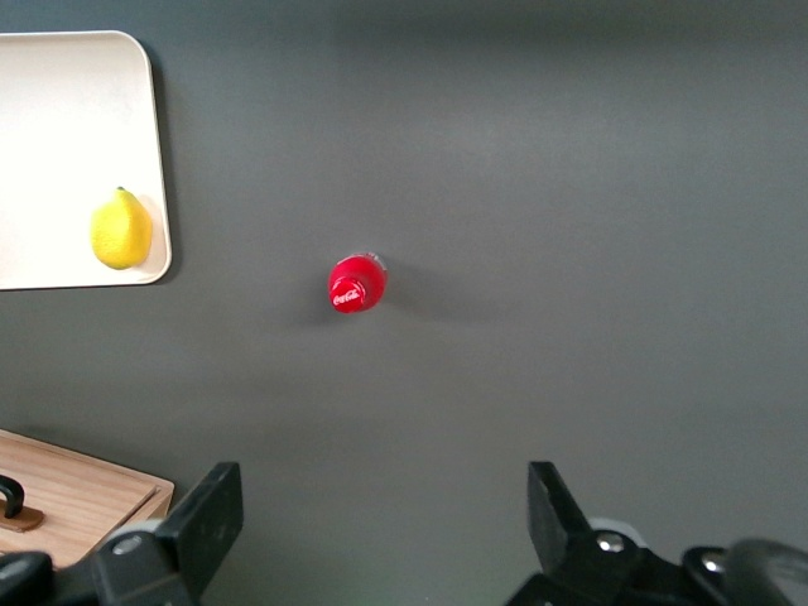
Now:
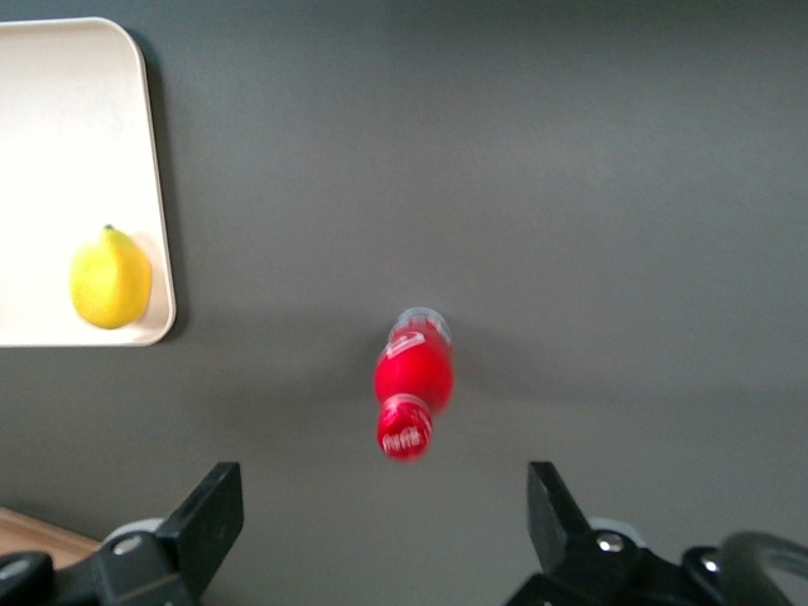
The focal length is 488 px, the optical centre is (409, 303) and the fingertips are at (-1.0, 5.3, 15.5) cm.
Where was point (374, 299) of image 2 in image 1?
[329, 246]
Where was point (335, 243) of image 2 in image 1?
[298, 202]
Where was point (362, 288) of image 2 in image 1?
[320, 236]
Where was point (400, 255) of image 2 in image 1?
[348, 211]
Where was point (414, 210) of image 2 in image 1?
[358, 176]
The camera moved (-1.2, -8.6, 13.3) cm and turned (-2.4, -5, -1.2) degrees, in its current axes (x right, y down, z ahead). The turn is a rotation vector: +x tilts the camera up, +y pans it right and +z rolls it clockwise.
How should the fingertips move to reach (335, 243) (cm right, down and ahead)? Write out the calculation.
In image 1: (298, 202)
Lens distortion: small
Without the rotation = (298, 202) rotated by (2.4, 5, 1.2) degrees = (344, 180)
Shift in y = 180 - 243 = -63 px
Pixels from centre = 180 - 303 = -123 px
Depth = (focal length * move down - pixels from centre * move ahead) / shift = (488 * (-8.6) - (-123) * 13.3) / (-63) = (-4196.8 - (-1635.9)) / (-63) = -2560.9 / (-63) = 40.6 cm
Right of the camera = (x - centre x) * depth / focal length = (335 - 409) * 40.6 / 488 = -6.2 cm
Down from the camera = (y - centre y) * depth / focal length = (243 - 303) * 40.6 / 488 = -5.0 cm
Offset = (right, down, depth) - fingertips = (-6.2, -5.0, 40.6) - (-1.0, 5.3, 15.5) = (-5.2, -10.3, 25.1) cm
Between the fingers? no
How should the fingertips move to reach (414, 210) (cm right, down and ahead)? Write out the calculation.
In image 1: (358, 176)
Lens distortion: small
Without the rotation = (358, 176) rotated by (2.4, 5, 1.2) degrees = (403, 154)
Shift in y = 154 - 210 = -56 px
Pixels from centre = 154 - 303 = -149 px
Depth = (focal length * move down - pixels from centre * move ahead) / shift = (488 * (-8.6) - (-149) * 13.3) / (-56) = (-4196.8 - (-1981.7)) / (-56) = -2215.1 / (-56) = 39.6 cm
Right of the camera = (x - centre x) * depth / focal length = (414 - 409) * 39.6 / 488 = 0.4 cm
Down from the camera = (y - centre y) * depth / focal length = (210 - 303) * 39.6 / 488 = -7.5 cm
Offset = (right, down, depth) - fingertips = (0.4, -7.5, 39.6) - (-1.0, 5.3, 15.5) = (1.4, -12.8, 24.1) cm
Between the fingers? no
